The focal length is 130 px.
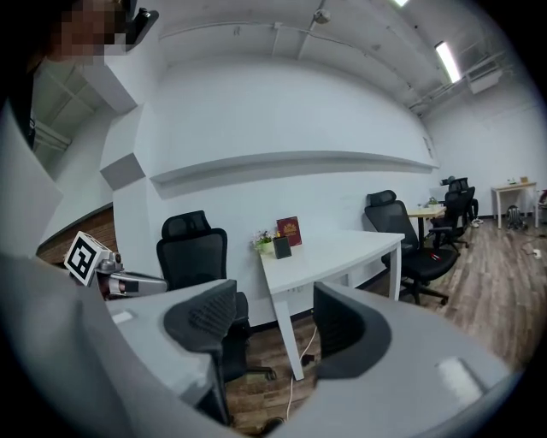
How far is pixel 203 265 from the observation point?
741mm

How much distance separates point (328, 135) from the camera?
1.030 m

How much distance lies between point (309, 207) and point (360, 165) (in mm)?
885

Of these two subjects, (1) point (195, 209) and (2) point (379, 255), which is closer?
(2) point (379, 255)

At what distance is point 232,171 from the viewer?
3.258 ft

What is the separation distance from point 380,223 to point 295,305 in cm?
114.4

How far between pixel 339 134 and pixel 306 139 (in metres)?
0.414

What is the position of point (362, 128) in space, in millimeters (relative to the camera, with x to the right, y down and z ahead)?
(1042, -1048, 1162)

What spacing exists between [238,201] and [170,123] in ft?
2.937

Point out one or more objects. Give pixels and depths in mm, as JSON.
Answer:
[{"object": "white table", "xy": [342, 251], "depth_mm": 611}, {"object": "small black pen holder", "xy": [281, 246], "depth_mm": 732}]

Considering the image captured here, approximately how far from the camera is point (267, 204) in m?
1.038

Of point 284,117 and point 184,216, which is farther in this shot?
point 284,117

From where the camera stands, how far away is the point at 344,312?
61mm

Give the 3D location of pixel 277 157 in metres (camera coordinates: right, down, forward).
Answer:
(0.026, -0.495, 1.008)

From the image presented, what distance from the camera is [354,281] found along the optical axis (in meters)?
1.187

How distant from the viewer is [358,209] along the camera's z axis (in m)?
1.240

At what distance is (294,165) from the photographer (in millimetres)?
1107
